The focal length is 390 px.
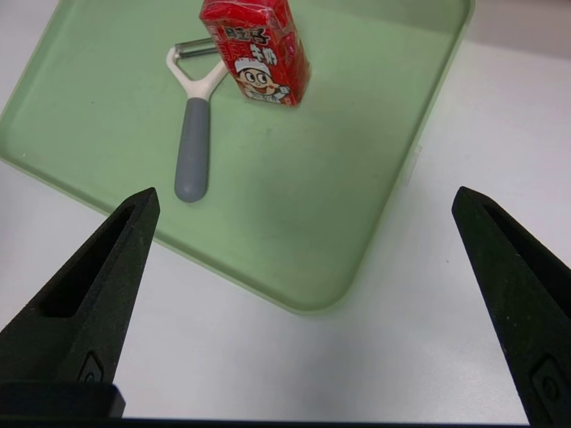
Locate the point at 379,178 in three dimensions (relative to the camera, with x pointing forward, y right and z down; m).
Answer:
(0.273, 0.065, -0.025)

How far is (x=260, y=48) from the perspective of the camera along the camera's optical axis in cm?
24.1

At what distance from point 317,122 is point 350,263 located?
10.8 cm

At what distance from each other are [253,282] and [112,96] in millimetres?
223

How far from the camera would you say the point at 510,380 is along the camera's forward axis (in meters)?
0.228

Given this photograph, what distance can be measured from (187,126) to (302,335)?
0.181 meters

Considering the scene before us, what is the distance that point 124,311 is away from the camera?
0.298 feet

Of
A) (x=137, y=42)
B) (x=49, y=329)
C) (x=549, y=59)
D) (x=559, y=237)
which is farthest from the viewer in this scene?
(x=137, y=42)

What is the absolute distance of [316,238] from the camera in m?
0.276

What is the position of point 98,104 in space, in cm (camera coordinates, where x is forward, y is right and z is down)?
(35.6, -17.6, -10.3)

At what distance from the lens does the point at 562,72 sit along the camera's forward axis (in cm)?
25.8

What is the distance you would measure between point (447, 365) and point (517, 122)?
0.163m

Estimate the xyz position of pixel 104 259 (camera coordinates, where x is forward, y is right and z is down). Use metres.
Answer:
(0.087, -0.042, 0.010)

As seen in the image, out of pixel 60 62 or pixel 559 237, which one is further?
pixel 60 62

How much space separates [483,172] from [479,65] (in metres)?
0.078

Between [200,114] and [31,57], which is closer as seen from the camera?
[200,114]

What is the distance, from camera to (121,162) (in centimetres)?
33.5

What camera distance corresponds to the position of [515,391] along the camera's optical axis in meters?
0.226

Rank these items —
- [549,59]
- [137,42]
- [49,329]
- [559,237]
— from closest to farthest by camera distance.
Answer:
[49,329] < [559,237] < [549,59] < [137,42]

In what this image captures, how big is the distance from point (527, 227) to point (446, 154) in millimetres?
67

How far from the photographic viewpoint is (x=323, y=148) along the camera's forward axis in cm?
28.8

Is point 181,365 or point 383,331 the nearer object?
point 383,331

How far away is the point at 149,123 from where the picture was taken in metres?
0.335
